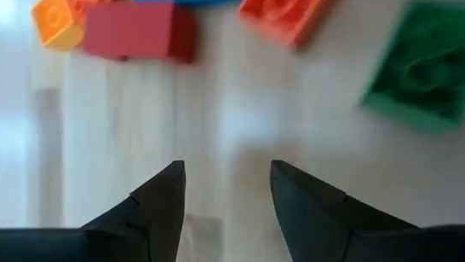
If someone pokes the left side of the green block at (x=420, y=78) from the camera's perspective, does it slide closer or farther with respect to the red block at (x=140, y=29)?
farther
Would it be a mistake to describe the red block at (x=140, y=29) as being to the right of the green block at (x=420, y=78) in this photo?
yes
